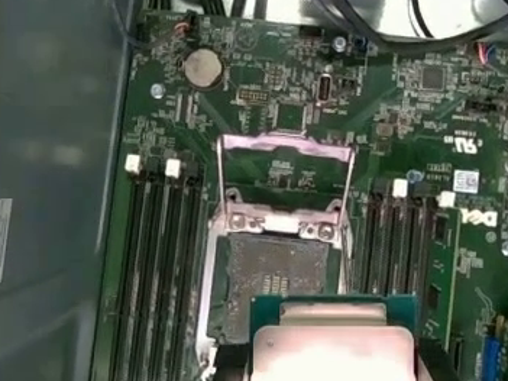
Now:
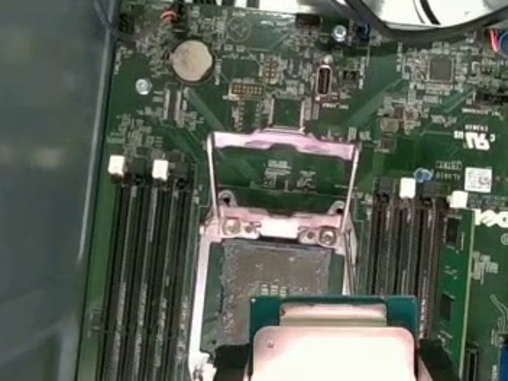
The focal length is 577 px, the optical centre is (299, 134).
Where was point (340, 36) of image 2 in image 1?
[340, 47]
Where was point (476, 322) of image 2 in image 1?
[462, 312]
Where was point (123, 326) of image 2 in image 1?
[136, 312]
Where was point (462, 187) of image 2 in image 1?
[451, 188]
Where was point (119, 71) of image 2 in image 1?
[135, 77]
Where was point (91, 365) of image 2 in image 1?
[107, 347]
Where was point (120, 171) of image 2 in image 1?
[136, 169]
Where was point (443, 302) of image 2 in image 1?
[431, 293]
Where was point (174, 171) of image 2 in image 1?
[185, 170]
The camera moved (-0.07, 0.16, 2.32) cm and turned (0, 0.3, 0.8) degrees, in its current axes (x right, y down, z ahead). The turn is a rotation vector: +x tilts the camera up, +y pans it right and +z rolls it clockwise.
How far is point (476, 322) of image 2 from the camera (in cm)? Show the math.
In image 1: (462, 312)
Lens distortion: small
Corrected for the turn = (462, 312) rotated by (0, -0.3, -0.8) degrees = (461, 309)
Shift in x = 461 - 476 = -15 px
Pixels from centre = 461 - 299 = 162 px
Depth = (focal length × move right - pixels from centre × move ahead) / shift = (577 × (-0.07) - 162 × 2.32) / (-15) = (-40.39 - 375.84) / (-15) = -416.23 / (-15) = 27.7 cm
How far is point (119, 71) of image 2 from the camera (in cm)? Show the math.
In image 1: (135, 77)
Lens distortion: small
Corrected for the turn = (135, 77) rotated by (0, -0.3, -0.8) degrees = (131, 79)
Shift in x = 131 - 119 = 12 px
Pixels from centre = 131 - 299 = -168 px
Depth = (focal length × move right - pixels from centre × move ahead) / shift = (577 × (-0.07) - (-168) × 2.32) / 12 = (-40.39 - (-389.76)) / 12 = 349.37 / 12 = 29.1 cm
